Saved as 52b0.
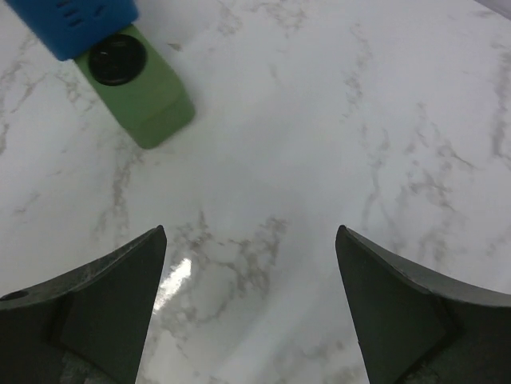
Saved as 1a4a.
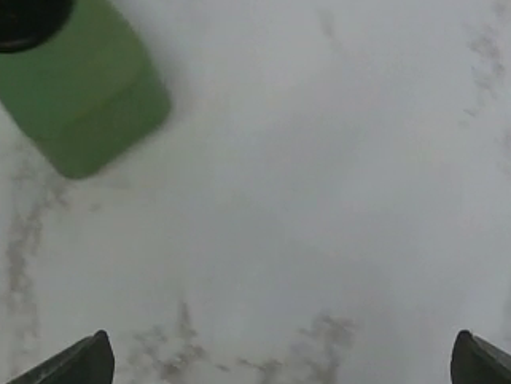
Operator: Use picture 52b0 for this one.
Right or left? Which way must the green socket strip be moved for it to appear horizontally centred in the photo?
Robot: Right
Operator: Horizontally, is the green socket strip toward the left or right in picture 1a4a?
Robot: Left
